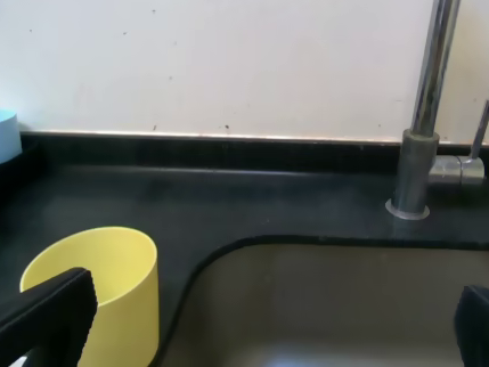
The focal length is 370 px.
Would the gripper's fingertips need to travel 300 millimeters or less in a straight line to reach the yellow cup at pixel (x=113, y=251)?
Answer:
yep
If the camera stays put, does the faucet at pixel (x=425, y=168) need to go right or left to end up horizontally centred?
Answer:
left
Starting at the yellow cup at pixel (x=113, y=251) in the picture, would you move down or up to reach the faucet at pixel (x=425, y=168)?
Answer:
up
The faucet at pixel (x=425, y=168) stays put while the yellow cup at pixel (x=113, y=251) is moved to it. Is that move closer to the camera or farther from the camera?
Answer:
farther
